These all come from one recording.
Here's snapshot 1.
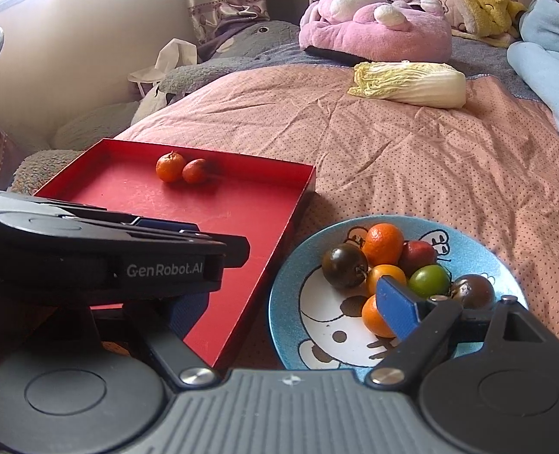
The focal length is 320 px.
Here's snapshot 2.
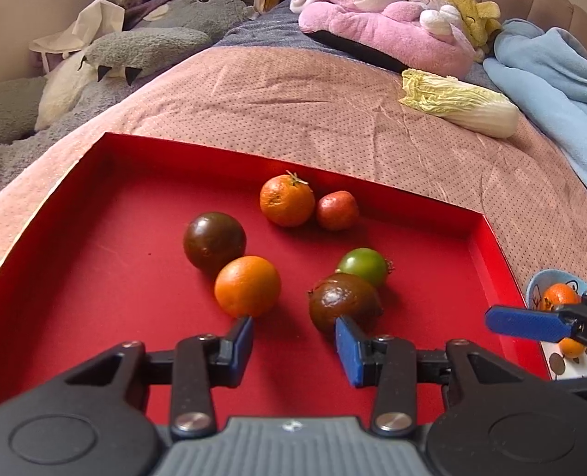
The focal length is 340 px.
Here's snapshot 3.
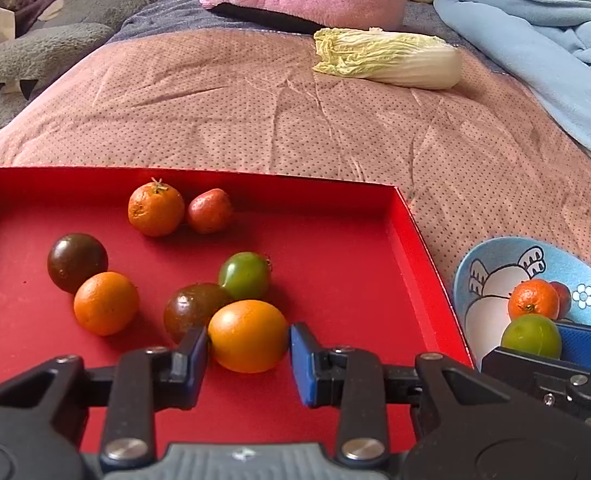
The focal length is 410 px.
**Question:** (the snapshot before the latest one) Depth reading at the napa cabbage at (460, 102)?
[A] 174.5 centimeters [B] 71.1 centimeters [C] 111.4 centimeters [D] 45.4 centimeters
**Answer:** [D]

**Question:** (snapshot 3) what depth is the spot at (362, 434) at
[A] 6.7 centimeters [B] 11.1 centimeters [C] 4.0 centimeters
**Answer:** [A]

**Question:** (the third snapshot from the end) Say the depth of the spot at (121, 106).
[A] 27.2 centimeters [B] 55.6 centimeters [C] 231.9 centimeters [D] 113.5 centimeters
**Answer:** [D]

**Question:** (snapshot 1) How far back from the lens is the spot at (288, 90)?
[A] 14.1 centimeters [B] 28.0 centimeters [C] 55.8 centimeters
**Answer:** [C]

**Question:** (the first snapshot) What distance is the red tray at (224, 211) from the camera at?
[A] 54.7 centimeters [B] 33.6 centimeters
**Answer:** [B]

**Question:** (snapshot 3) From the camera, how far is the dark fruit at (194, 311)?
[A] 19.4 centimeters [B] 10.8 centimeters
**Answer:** [A]

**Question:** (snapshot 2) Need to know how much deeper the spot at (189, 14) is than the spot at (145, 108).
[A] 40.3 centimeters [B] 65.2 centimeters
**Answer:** [B]

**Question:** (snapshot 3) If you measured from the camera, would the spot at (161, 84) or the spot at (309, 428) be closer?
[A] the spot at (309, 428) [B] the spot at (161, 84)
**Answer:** [A]

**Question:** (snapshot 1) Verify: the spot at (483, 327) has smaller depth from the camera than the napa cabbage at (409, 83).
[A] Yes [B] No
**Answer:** [A]

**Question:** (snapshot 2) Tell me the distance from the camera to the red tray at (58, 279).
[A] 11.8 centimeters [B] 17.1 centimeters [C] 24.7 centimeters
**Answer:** [B]

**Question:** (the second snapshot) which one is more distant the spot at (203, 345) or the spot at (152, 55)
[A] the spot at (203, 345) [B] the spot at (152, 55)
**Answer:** [B]

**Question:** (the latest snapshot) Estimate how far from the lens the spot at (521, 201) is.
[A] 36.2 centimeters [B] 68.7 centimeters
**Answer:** [A]

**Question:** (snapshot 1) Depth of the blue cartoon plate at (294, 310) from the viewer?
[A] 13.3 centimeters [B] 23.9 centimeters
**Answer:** [B]

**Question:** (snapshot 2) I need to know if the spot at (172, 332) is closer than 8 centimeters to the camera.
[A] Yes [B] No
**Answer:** [B]

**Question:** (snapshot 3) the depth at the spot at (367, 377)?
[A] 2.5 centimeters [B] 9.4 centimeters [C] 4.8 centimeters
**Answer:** [B]

